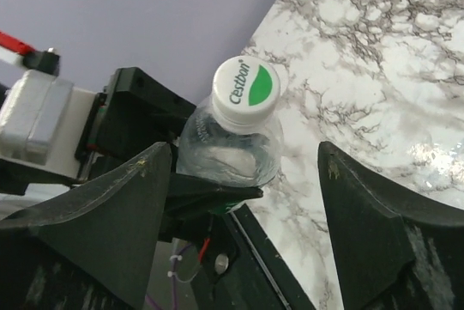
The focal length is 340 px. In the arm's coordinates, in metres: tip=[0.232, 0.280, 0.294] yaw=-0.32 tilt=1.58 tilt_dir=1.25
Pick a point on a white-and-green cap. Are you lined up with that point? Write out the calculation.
White-and-green cap: pixel (246, 91)
Spot straight below the gripper: (460, 270)
Error right in the picture ≈ 0.010 m, after correcting for the viewing angle (in raw pixels, the point is left of the landing spot)
Error up in the picture ≈ 0.024 m
Picture right, in the arm's axes = (cos(yaw), sin(yaw)) = (cos(-0.32), sin(-0.32)) = (0.949, -0.315)
Picture up, in the arm's axes = (-sin(yaw), cos(yaw)) = (0.315, 0.949)
Move = error right × picture right + error up × picture up = 0.010 × (0.949, -0.315) + 0.024 × (0.315, 0.949) = (0.017, 0.020) m
Goal = tip + move = (0.232, 0.280) + (0.017, 0.020) = (0.249, 0.300) m
Distance to move = √(0.017² + 0.020²) = 0.026 m
Lined up (within 0.02 m)? 0.026 ≥ 0.02, so no
